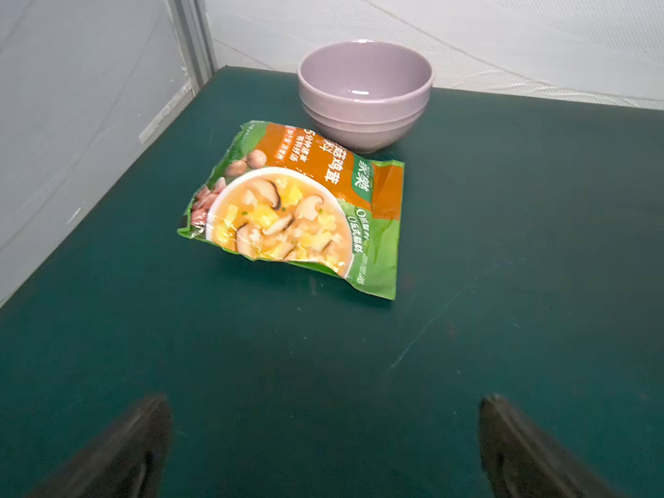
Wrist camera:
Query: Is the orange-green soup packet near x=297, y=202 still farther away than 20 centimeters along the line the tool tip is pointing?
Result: no
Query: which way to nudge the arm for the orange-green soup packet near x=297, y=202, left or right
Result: Pretty sure it's left.
